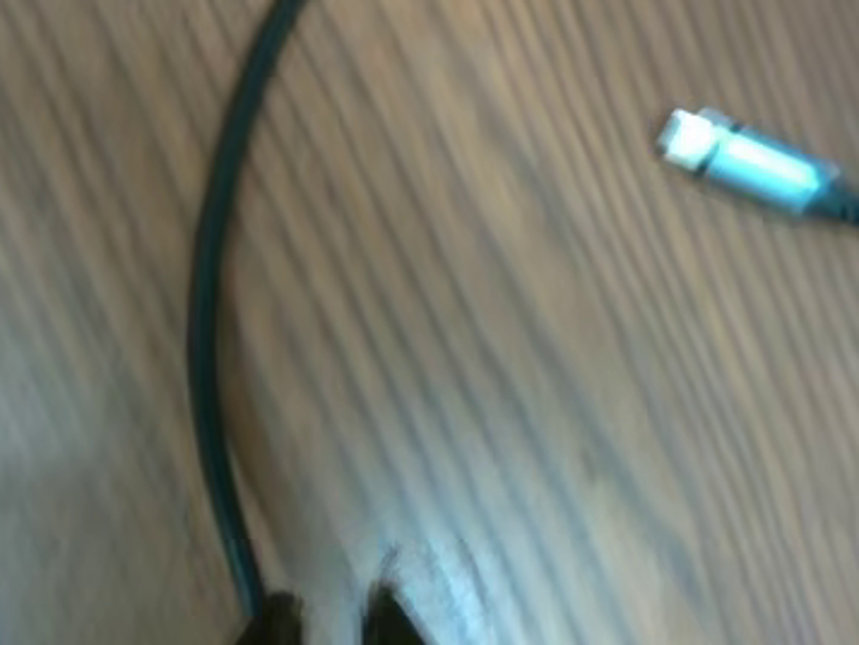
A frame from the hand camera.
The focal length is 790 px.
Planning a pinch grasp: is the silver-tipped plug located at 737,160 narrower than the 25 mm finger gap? Yes.
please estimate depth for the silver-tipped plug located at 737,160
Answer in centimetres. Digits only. 14.9
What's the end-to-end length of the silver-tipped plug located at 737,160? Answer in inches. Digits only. 1.3
